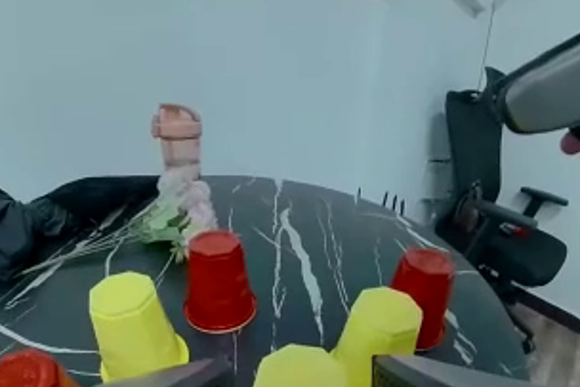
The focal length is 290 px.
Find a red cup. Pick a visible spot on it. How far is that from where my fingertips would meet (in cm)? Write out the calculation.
Where the fingertips would meet: pixel (317, 351), depth: about 11.0 cm
Red cup: pixel (220, 304), depth: about 25.0 cm
Ahead = object depth - fingertip depth = 25.0 - 11.0 = 14.0 cm
Right of the fingertips: about -7.8 cm
Down from the fingertips: about 2.4 cm
Distance = sqrt(ahead^2 + right^2 + down^2) = sqrt(14.0^2 + (-7.8)^2 + 2.4^2) = 16.2 cm
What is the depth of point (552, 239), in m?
1.09
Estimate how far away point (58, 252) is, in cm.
33.5
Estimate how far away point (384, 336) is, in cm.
16.8
